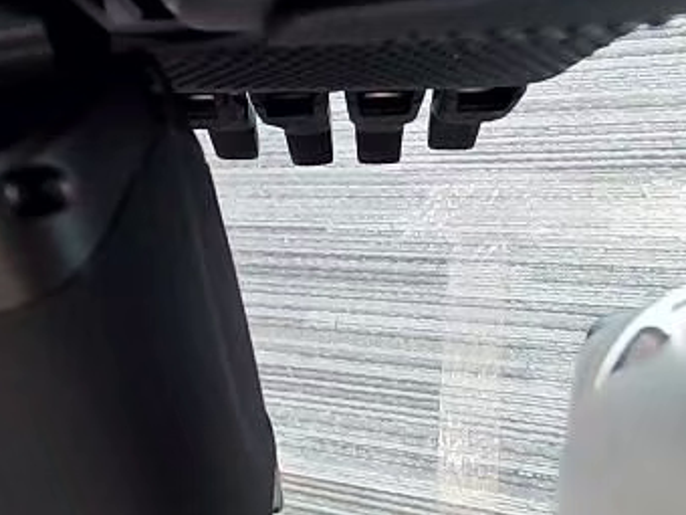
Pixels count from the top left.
[request] Measured from the camera, is the spot at (471, 61) farther than the spot at (527, 398)?
[reply] No
[request] Is the spot at (176, 507) in front of the spot at (620, 176), as seen from the camera?
[reply] Yes
[request] The spot at (620, 176) to the spot at (670, 156), how far in centimeters?
[reply] 4.0
[request] Distance from the spot at (192, 394) to the spot at (176, 507) in centimeters?
[reply] 1.2
[request] I want to know how far the spot at (192, 394) is from the camera. Report lengths in centimeters.
[reply] 6.3
[request] Give the depth of the spot at (670, 156) relative to the camera. Report lengths in centimeters.
[reply] 51.4
[request] What's the camera depth reading for the spot at (525, 184) in centimeters?
[reply] 55.6
